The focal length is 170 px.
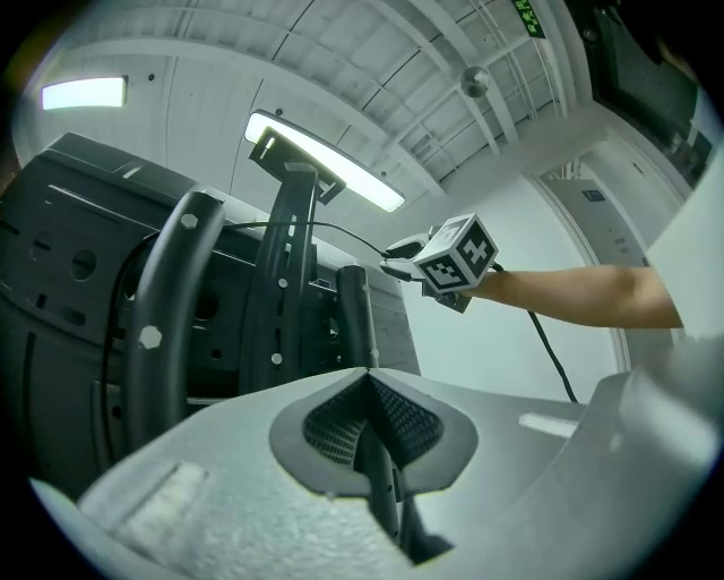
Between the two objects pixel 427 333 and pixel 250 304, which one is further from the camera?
pixel 427 333

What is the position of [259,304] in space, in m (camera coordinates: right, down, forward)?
(-0.112, 0.019, 0.168)

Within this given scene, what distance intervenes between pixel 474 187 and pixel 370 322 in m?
1.585

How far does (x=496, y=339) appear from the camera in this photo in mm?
920

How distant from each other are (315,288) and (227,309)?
12.0 cm

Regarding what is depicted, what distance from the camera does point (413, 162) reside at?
1138 millimetres

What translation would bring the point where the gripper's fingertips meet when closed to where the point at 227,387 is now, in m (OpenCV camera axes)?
(-0.137, 0.044, 0.013)

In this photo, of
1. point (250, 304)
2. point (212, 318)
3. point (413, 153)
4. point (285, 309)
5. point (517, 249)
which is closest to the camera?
point (212, 318)

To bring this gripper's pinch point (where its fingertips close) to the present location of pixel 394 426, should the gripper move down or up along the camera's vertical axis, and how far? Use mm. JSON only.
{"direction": "down", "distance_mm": 25}

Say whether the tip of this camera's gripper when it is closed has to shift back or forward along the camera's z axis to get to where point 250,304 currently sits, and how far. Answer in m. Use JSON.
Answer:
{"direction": "forward", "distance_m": 0.051}

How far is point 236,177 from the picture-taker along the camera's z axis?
117.3 cm

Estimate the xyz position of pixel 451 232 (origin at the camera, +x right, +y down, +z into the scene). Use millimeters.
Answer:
(108, -65, 188)

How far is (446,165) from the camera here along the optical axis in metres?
1.303

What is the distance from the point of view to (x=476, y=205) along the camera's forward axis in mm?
1146

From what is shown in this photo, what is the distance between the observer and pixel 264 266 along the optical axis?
0.185 m

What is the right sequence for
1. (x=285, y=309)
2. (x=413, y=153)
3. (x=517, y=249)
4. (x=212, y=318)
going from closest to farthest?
(x=212, y=318), (x=285, y=309), (x=517, y=249), (x=413, y=153)

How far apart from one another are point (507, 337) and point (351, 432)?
4.021 feet

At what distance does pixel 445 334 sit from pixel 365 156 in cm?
155.5

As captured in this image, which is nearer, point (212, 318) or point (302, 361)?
point (212, 318)

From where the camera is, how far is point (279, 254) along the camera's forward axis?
20.7 cm

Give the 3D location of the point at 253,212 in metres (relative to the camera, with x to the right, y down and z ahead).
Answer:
(-0.246, -0.167, 0.330)

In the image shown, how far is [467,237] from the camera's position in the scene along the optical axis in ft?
0.565

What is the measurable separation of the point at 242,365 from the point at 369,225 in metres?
1.971

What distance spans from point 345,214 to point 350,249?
0.628 metres

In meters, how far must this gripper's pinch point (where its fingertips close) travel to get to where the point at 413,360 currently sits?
0.482

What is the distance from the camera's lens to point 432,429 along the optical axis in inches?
2.21
